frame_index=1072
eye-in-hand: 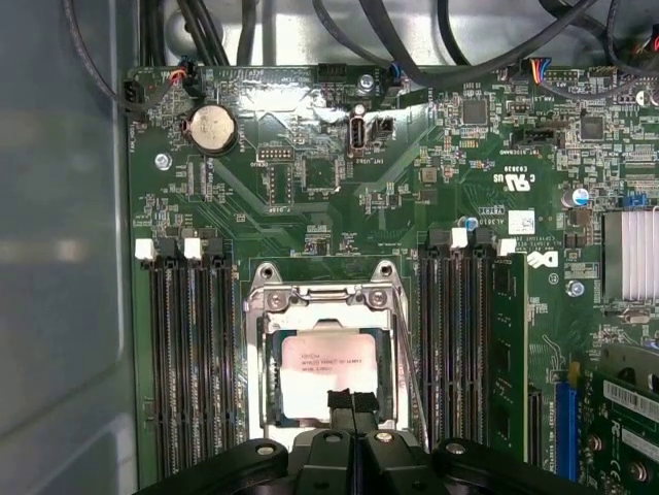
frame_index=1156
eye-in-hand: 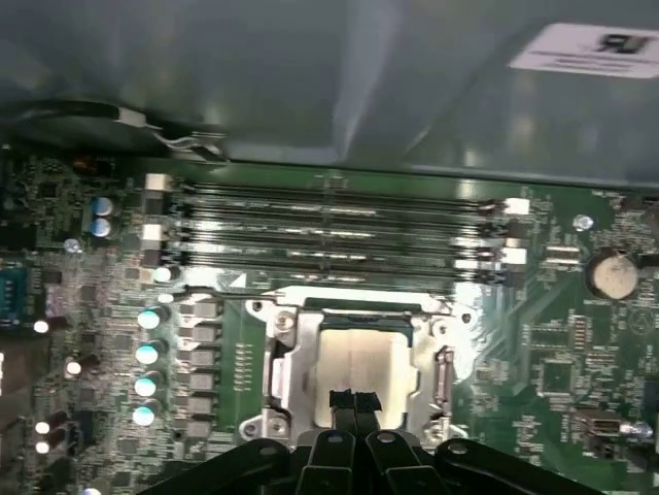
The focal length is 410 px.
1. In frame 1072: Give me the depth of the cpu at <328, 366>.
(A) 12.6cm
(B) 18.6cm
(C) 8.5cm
(B) 18.6cm
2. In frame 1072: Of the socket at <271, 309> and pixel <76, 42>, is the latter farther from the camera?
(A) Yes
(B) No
(B) No
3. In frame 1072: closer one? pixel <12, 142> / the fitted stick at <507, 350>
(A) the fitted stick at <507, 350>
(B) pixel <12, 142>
(B) pixel <12, 142>
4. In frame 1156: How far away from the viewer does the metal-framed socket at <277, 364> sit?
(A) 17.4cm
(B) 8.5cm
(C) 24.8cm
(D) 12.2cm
(A) 17.4cm
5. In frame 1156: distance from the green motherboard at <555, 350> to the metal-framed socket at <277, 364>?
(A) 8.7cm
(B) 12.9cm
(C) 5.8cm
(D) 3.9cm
(B) 12.9cm
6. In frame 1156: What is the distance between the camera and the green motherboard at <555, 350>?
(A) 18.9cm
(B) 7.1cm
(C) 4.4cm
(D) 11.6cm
(A) 18.9cm
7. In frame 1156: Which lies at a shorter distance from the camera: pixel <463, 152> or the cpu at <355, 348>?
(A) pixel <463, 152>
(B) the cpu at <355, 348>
(A) pixel <463, 152>
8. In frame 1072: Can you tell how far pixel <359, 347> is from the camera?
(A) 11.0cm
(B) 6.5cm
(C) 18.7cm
(C) 18.7cm
